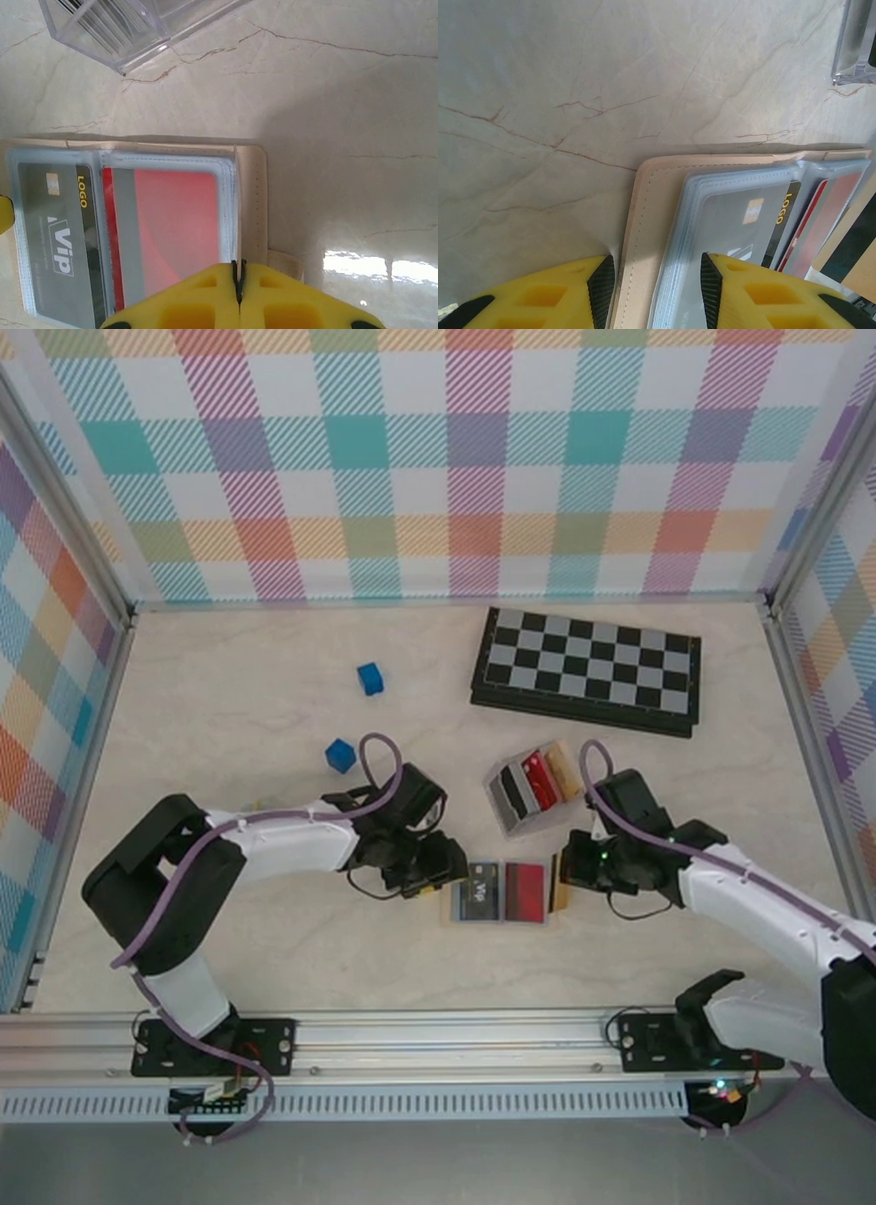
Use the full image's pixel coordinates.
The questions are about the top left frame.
Figure out whether the thin credit card @ <181, 227> lies left or right of the hand.
Left.

distance from camera to the thin credit card @ <181, 227>? Don't use digits.
Six inches.

Looking at this frame, how far are the fingertips from the dark grey VIP card @ <56, 240>? Don't use digits.
Five inches.

Tell me the along-axis distance from the gripper's tips to the tan card holder @ <253, 204>. Don't use digits.
Two inches.

